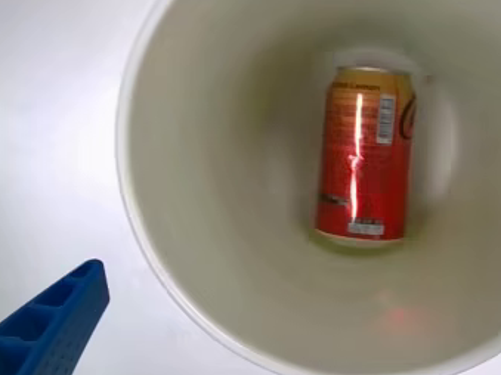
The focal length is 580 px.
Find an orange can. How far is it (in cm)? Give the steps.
Pixel: (367, 154)
Edge pixels: (359, 240), (374, 68)
Size in pixels = √((374 - 359)² + (240 - 68)²) = 173 px
Real size ≈ 11.6 cm
Depth = focal length · real size / size in pixels = 580 · 11.6 / 173 = 38.9 cm
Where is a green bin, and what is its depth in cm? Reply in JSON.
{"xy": [198, 71], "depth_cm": 31.4}
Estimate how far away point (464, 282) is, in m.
0.301
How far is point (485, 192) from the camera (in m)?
0.368
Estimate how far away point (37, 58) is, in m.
0.505
